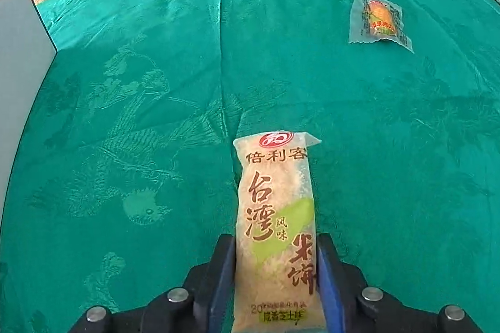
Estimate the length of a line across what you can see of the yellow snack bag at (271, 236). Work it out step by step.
Physical size ≈ 3.3 cm
Edge pixels: (237, 238), (315, 235)
Size in pixels = √((315 − 237)² + (238 − 235)²) = 78 px
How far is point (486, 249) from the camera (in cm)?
12.7
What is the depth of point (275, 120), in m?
0.164
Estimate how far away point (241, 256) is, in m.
0.109
